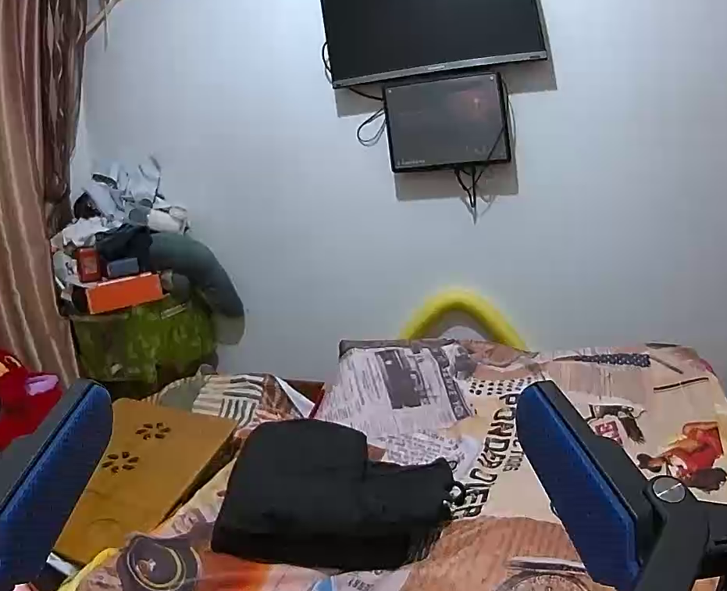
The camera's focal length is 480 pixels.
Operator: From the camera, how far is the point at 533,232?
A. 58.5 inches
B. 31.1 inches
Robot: A
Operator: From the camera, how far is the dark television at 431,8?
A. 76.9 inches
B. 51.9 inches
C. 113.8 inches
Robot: B
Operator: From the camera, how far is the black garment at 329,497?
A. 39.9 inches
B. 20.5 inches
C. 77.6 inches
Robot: B
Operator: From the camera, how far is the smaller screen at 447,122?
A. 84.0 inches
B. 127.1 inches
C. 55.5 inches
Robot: C
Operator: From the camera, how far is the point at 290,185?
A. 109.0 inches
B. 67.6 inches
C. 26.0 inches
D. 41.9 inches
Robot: B
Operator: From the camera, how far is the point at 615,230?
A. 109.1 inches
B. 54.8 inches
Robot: B
